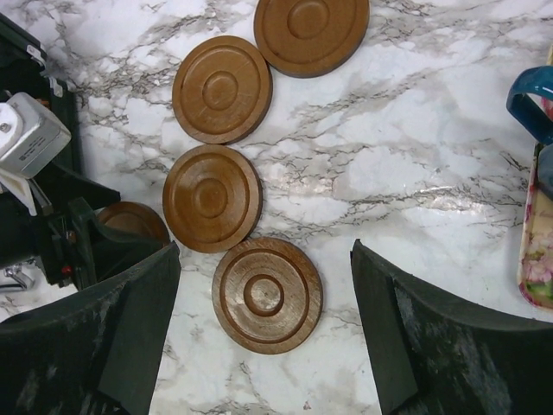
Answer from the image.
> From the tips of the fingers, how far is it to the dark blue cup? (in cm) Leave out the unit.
17.1
